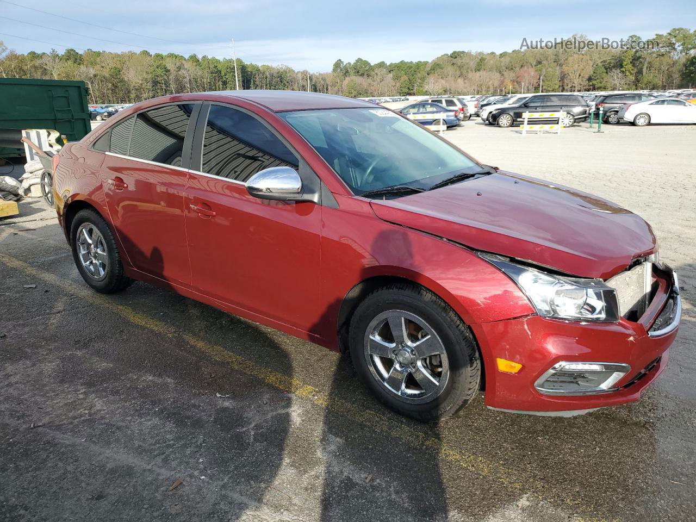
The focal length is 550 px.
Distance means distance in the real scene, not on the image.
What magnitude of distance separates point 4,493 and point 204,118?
254 cm

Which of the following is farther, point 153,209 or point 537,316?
point 153,209

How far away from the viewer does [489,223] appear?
286cm

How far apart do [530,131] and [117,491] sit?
26.8 m

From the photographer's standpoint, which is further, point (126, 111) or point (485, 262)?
point (126, 111)

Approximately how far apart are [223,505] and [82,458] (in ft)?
2.82

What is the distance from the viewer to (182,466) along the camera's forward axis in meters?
2.69

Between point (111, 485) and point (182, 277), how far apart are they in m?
1.75

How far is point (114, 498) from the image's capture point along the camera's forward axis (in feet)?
8.13

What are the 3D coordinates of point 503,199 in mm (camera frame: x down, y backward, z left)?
(-370, -3303, -942)

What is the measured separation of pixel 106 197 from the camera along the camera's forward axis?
4.46 metres

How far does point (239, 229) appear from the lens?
3506 millimetres

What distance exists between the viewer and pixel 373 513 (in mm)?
2381

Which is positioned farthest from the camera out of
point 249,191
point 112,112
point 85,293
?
point 112,112

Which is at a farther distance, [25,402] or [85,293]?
[85,293]

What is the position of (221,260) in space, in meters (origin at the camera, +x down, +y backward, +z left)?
(0.00, -3.69, 0.86)

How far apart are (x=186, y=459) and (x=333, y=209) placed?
5.01 feet

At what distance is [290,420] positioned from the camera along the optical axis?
309 cm

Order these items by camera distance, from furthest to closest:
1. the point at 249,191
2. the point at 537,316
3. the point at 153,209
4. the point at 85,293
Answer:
the point at 85,293
the point at 153,209
the point at 249,191
the point at 537,316

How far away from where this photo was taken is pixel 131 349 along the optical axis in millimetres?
4012

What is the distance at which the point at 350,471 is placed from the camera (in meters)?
2.66

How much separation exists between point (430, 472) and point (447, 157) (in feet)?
7.64

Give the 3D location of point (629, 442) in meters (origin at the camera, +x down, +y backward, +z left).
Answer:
(0.96, -2.88, -1.48)
